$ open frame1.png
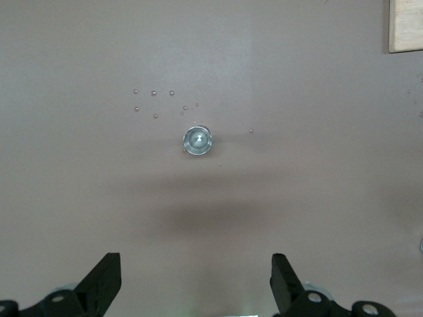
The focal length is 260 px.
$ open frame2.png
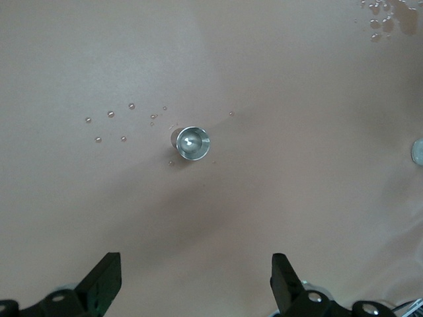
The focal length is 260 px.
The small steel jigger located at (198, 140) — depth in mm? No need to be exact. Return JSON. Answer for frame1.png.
{"estimate_mm": 436}
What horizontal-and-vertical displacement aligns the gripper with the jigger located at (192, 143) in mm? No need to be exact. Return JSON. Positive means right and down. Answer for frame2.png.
{"right_mm": -21, "down_mm": -70}
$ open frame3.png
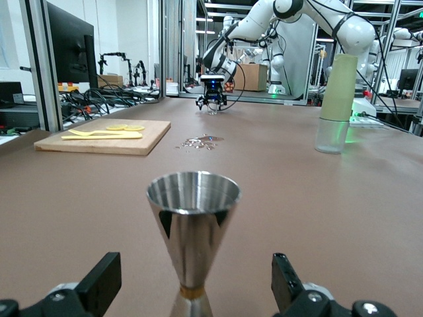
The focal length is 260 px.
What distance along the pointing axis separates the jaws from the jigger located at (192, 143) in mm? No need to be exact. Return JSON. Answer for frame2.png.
{"estimate_mm": 215}
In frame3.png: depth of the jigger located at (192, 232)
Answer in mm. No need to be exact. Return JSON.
{"estimate_mm": 115}
